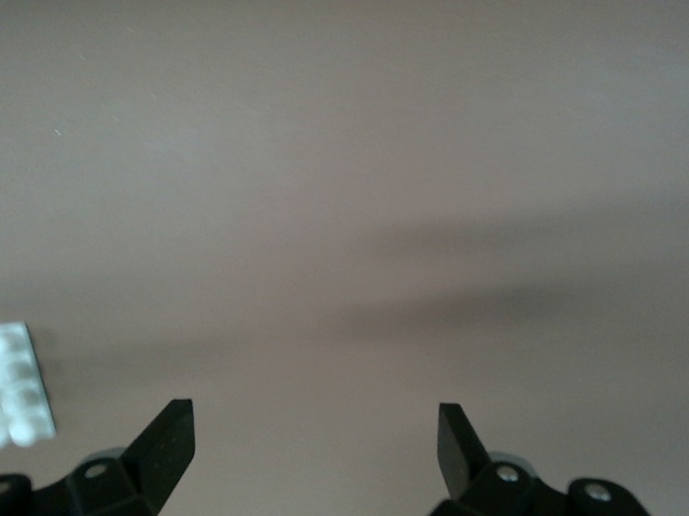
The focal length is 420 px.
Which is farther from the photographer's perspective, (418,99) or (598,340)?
(598,340)

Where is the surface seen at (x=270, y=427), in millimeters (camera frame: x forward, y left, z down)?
(446, 82, 180)

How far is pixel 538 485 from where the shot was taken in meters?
0.104

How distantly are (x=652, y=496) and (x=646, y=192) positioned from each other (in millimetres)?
326

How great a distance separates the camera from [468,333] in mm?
419

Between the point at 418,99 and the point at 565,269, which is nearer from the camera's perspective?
the point at 418,99

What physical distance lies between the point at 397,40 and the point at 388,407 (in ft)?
1.178

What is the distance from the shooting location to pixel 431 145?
387 millimetres

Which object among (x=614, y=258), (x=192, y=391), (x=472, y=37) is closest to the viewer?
(x=472, y=37)

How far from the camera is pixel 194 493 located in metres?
0.465

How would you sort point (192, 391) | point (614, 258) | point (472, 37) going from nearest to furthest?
point (472, 37), point (614, 258), point (192, 391)

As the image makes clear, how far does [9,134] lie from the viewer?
0.398 meters

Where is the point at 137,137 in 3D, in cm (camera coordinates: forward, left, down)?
(39.4, 20.0, -11.7)

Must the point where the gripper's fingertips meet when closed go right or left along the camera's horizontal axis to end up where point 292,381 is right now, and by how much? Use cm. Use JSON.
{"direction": "left", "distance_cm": 4.7}

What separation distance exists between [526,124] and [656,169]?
12.9cm

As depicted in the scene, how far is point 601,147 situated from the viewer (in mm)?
382

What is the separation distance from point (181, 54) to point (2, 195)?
22.9 centimetres

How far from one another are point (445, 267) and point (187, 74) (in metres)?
0.302

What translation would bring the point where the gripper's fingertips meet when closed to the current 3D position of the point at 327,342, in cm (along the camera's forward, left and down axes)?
(26.2, 0.9, 2.5)

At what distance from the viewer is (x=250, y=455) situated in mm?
453

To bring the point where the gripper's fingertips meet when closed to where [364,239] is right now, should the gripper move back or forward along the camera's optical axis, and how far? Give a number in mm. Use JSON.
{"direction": "forward", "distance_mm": 241}

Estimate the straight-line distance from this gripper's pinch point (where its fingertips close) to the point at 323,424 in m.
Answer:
0.303

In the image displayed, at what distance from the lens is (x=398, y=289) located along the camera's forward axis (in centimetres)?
41.3

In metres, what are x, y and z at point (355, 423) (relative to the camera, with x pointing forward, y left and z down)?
(0.442, -0.009, 0.174)

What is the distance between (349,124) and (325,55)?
0.064 m

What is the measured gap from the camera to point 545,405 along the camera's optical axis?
1.412 feet

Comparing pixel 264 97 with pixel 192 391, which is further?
pixel 192 391
